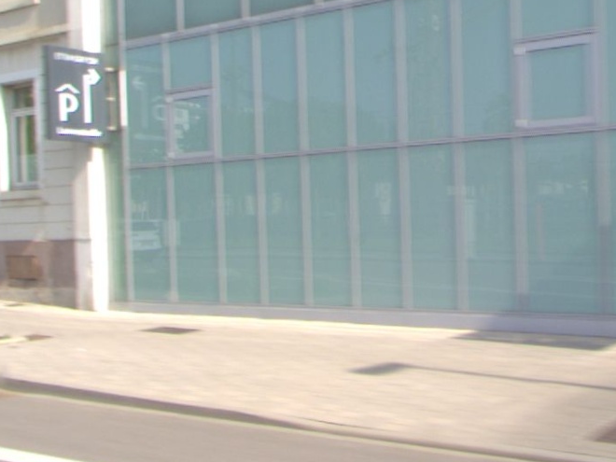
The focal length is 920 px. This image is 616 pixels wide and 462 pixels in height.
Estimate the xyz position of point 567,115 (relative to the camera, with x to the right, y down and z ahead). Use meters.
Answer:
(3.29, -1.41, 11.26)

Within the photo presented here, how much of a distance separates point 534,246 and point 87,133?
850cm

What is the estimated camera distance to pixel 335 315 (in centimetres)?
1378

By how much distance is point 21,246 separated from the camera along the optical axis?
18.7m

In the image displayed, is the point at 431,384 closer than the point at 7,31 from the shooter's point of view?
Yes

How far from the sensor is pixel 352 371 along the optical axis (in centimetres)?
997

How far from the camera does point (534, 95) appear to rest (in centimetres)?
1154

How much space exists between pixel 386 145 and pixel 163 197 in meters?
4.84

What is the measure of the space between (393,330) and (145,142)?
244 inches

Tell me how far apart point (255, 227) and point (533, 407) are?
776 centimetres

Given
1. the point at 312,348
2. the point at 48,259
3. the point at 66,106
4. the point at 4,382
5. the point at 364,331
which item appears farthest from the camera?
the point at 48,259

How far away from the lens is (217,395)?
29.9 feet

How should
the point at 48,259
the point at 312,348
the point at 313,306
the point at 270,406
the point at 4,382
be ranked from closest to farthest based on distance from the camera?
1. the point at 270,406
2. the point at 4,382
3. the point at 312,348
4. the point at 313,306
5. the point at 48,259

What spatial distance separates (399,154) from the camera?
13005 mm

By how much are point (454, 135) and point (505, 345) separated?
3.04 meters

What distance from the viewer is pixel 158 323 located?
1512 cm

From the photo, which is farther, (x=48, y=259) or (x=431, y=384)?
(x=48, y=259)

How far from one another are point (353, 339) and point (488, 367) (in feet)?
9.32

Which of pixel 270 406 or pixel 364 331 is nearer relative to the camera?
pixel 270 406

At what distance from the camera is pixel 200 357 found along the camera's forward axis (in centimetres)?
1132

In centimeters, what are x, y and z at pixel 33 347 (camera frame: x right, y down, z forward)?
(-359, 151, 1295)

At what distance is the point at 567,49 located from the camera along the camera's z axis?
1124cm

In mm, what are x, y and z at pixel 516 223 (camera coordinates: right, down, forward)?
(2751, -99, 11784)
